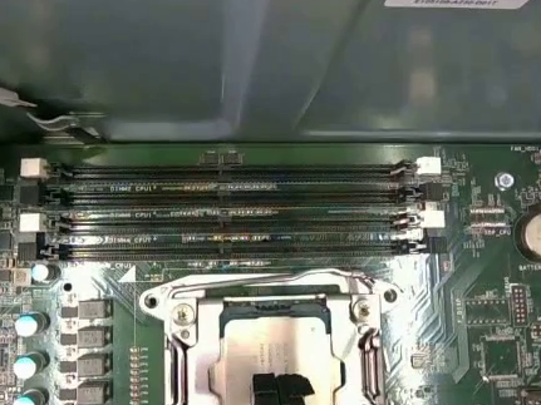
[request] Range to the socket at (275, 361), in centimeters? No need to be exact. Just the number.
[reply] 18
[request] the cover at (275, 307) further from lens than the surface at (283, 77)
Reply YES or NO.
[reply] YES
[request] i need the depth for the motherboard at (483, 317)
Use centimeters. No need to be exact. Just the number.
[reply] 20
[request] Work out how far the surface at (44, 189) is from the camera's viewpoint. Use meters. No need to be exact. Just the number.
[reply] 0.18
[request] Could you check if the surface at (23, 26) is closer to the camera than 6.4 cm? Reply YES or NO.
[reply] NO
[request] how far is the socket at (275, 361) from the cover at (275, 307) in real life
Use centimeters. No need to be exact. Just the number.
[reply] 2
